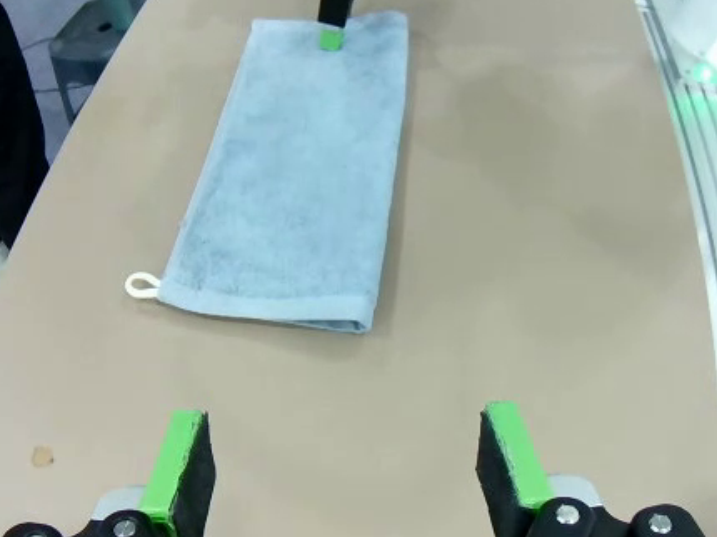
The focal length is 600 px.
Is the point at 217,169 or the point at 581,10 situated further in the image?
the point at 581,10

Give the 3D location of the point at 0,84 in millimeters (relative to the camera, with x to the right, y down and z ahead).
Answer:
(-578, -299, 830)

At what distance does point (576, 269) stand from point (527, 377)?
103mm

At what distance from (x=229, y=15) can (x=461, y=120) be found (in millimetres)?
297

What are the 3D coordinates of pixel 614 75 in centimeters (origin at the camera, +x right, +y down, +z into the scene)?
(27.1, -20.3, 57.9)

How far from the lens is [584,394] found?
40.9 centimetres

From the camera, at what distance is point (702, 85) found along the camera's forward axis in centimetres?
78.0

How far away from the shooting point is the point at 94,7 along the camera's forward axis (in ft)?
4.626

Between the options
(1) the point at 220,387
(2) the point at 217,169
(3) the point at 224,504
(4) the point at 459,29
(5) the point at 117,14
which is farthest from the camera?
(5) the point at 117,14

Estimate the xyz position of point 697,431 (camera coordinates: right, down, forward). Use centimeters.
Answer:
(25.3, 12.1, 39.1)

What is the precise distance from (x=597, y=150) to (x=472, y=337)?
0.754ft

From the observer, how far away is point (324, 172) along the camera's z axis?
50.8 centimetres

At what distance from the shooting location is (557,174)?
51.0cm

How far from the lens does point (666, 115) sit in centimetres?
55.1

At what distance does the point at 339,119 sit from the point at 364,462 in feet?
1.002

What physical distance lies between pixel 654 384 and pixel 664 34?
2.230 feet

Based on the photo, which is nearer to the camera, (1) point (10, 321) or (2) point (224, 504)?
(2) point (224, 504)

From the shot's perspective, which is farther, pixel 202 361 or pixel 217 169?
pixel 217 169

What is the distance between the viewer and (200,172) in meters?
0.514

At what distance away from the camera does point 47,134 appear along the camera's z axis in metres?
1.749

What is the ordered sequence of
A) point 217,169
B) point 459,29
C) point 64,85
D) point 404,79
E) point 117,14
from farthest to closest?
point 64,85 → point 117,14 → point 459,29 → point 404,79 → point 217,169

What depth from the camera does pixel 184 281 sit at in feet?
1.500

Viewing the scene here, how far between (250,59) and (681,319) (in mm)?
470
